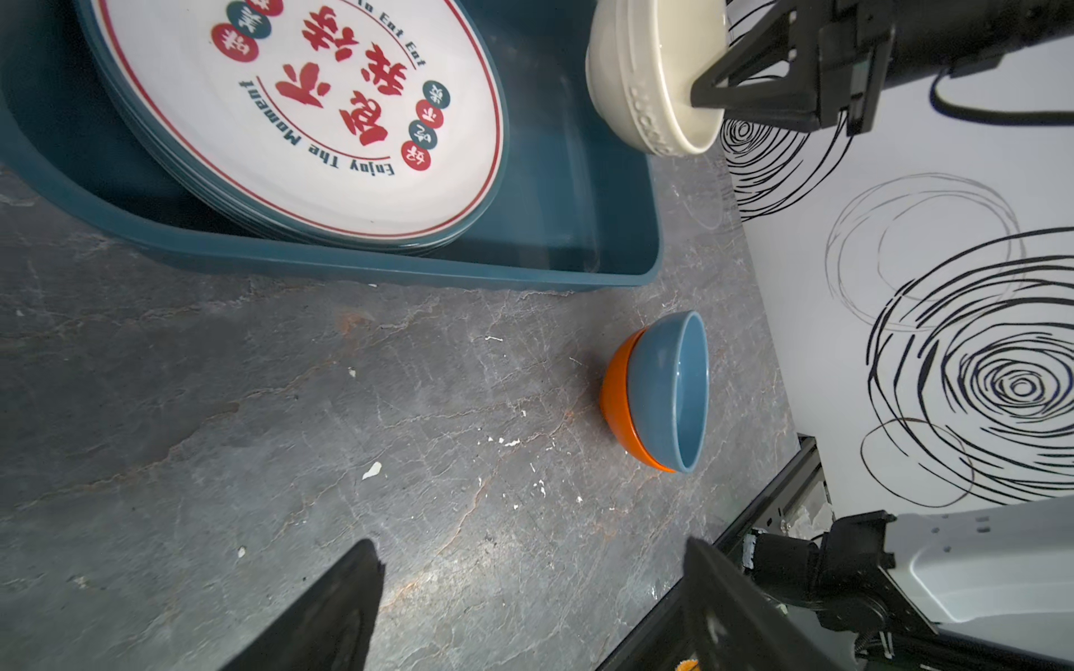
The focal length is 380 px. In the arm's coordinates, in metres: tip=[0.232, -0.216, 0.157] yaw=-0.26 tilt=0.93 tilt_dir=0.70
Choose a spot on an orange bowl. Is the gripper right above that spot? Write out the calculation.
Orange bowl: pixel (616, 395)
Spot straight below the gripper: (363, 496)
Error right in the picture ≈ 0.166 m
Error up in the picture ≈ 0.061 m
Picture right, in the arm's axes = (cos(yaw), sin(yaw)) = (cos(-0.26), sin(-0.26)) = (0.966, -0.257)
Picture up, in the arm's axes = (-sin(yaw), cos(yaw)) = (0.257, 0.966)
Move = error right × picture right + error up × picture up = 0.166 × (0.966, -0.257) + 0.061 × (0.257, 0.966) = (0.176, 0.016) m
Goal = tip + move = (0.232, -0.216) + (0.176, 0.016) = (0.408, -0.200) m
Length of the move = √(0.176² + 0.016²) = 0.177 m
Lined up (within 0.02 m)? 0.177 ≥ 0.02, so no
